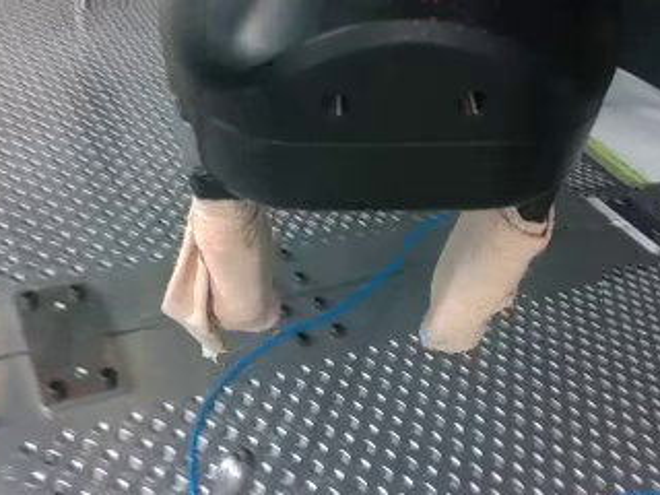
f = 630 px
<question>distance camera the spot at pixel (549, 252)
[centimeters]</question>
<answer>63.7 cm</answer>
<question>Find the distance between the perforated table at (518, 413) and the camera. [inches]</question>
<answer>18.0 in</answer>
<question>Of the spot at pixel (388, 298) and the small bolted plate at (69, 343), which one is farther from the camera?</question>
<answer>the spot at pixel (388, 298)</answer>
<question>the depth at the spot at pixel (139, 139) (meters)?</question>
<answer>0.615 m</answer>
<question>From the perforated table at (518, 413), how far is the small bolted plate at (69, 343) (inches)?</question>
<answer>12.5 in</answer>
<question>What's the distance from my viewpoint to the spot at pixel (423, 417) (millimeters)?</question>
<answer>433 mm</answer>
